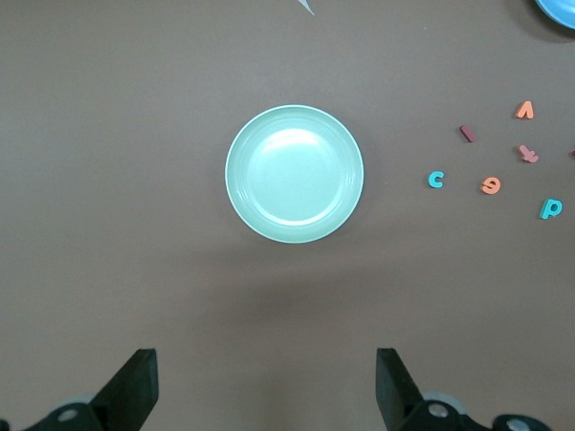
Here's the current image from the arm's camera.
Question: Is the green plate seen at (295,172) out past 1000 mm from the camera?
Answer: No

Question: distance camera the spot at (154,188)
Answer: About 562 mm from the camera.

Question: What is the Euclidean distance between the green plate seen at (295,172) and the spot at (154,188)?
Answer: Roughly 214 mm in a straight line.

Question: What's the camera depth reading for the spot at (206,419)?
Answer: Roughly 622 mm from the viewpoint.

